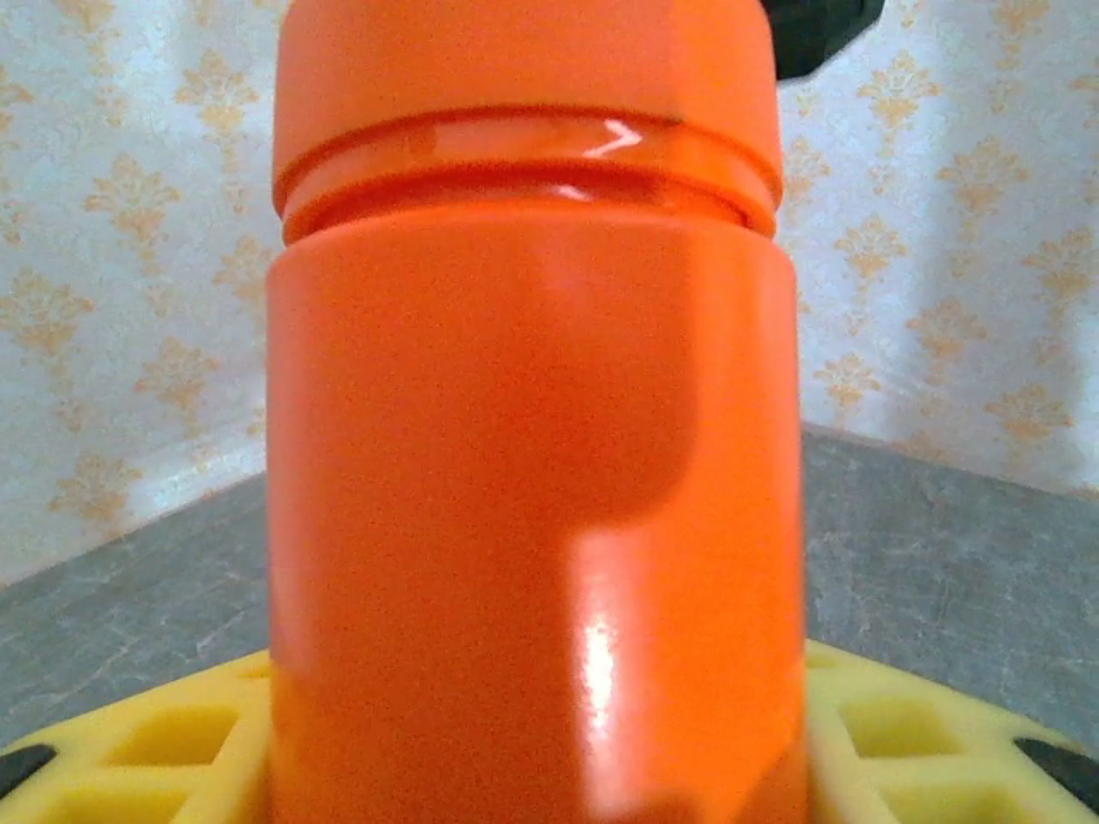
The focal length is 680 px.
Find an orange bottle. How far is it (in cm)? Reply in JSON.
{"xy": [533, 517], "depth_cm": 4.9}
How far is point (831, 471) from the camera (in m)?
0.542
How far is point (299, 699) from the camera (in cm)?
5.6
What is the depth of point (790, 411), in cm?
6.0
